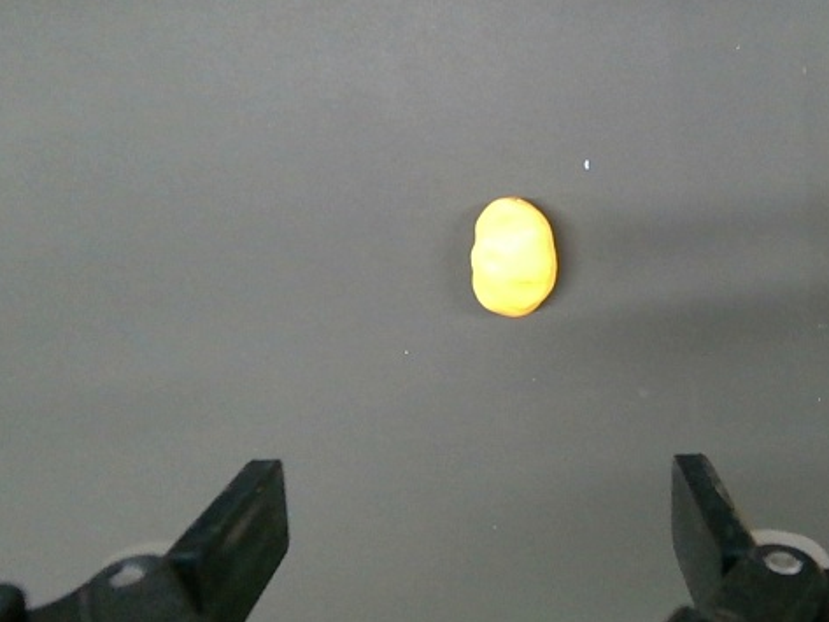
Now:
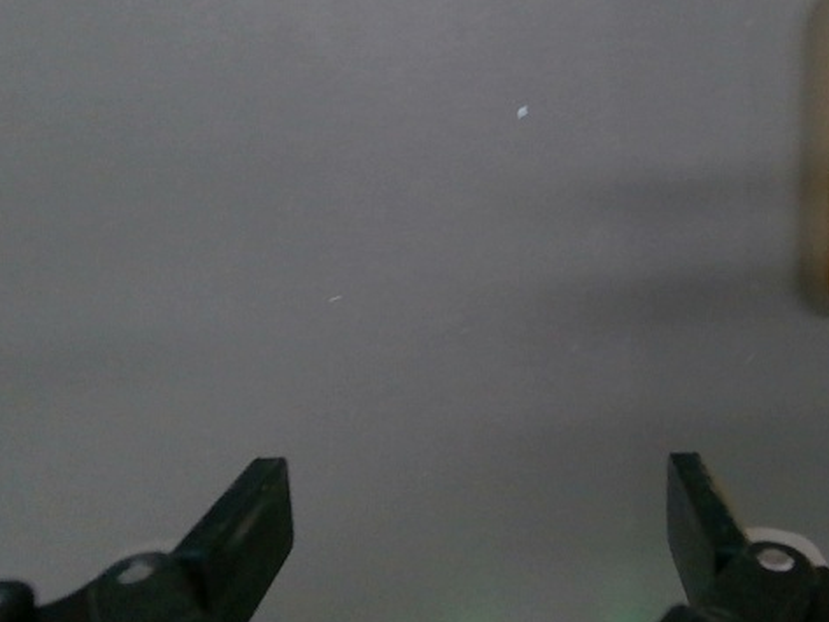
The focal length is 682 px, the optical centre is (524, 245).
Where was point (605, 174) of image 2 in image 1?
[670, 222]
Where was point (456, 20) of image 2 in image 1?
[522, 80]
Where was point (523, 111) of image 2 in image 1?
[587, 164]
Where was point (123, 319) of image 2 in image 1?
[200, 379]
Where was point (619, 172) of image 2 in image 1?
[683, 219]
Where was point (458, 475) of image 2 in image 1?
[529, 527]
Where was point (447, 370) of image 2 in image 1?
[518, 420]
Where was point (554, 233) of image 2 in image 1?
[621, 282]
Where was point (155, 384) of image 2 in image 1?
[229, 443]
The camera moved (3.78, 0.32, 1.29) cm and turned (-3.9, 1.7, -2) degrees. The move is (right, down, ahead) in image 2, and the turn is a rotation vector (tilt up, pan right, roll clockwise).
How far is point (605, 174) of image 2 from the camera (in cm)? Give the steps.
Match in image 1: (670, 222)
Lens distortion: small
Without the rotation = (670, 222) rotated by (3.9, -1.7, 2) degrees = (651, 180)
Disparity in x = 651 - 605 = 46 px
Pixels from centre = 651 - 524 = 127 px
Depth = (focal length · move right - pixels from centre · move ahead) / disparity = (682 · 3.78 - 127 · 1.29) / 46 = (2577.96 - 163.83) / 46 = 2414.13 / 46 = 52.5 cm
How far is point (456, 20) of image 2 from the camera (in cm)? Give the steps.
Match in image 1: (522, 80)
Lens distortion: small
Without the rotation = (522, 80) rotated by (3.9, -1.7, 2) degrees = (508, 30)
Disparity in x = 508 - 456 = 52 px
Pixels from centre = 508 - 524 = -16 px
Depth = (focal length · move right - pixels from centre · move ahead) / disparity = (682 · 3.78 - (-16) · 1.29) / 52 = (2577.96 - (-20.64)) / 52 = 2598.6 / 52 = 50.0 cm
